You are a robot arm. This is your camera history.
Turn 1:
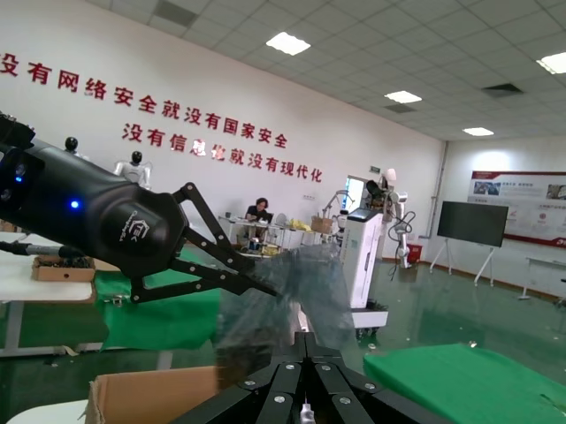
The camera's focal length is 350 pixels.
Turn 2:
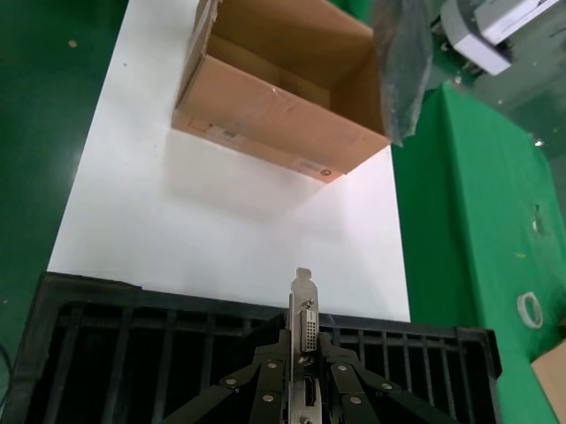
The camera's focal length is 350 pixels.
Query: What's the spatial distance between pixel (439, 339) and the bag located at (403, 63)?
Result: About 0.38 metres
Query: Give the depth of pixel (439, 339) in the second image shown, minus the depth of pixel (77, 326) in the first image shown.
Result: -2.00 metres
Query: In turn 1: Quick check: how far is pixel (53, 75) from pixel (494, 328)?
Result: About 7.33 metres
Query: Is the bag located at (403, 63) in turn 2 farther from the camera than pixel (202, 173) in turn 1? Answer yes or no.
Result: No
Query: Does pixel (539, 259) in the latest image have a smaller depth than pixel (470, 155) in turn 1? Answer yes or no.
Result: Yes
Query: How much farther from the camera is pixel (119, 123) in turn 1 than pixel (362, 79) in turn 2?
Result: 5.20 metres
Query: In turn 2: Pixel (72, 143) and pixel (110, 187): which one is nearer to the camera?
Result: Pixel (110, 187)
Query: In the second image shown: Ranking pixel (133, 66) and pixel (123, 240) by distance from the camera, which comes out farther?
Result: Pixel (133, 66)
